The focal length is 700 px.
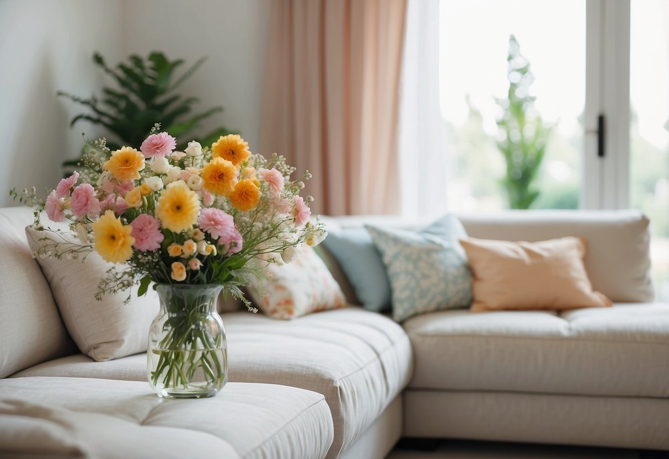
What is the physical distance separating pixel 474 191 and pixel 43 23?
92.6 inches

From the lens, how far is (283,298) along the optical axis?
2.58 meters

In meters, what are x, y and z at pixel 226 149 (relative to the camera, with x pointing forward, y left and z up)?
(1.44, 0.22, 0.16)

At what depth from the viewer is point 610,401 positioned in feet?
7.85

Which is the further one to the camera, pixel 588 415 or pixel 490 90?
pixel 490 90

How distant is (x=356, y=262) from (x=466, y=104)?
141 centimetres

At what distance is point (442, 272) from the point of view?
9.29 ft

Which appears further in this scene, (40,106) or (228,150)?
(40,106)

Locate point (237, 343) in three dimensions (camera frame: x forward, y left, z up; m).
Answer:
(2.07, 0.29, -0.34)

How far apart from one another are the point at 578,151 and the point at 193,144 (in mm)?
2775

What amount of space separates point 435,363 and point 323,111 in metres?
1.84

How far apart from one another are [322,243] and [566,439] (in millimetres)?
1233

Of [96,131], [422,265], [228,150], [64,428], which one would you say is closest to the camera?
[64,428]

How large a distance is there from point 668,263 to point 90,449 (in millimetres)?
3296

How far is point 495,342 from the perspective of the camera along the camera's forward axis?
2.43 m

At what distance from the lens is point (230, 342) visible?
2082mm

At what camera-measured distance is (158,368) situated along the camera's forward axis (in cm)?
141

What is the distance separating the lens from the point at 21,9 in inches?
122

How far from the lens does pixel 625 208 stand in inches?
142

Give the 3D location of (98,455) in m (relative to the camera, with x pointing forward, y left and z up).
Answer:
(1.04, 0.35, -0.33)

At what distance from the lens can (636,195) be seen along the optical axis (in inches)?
143

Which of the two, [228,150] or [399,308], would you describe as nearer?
[228,150]

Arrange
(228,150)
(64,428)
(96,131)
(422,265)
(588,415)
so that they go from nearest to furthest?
(64,428) < (228,150) < (588,415) < (422,265) < (96,131)
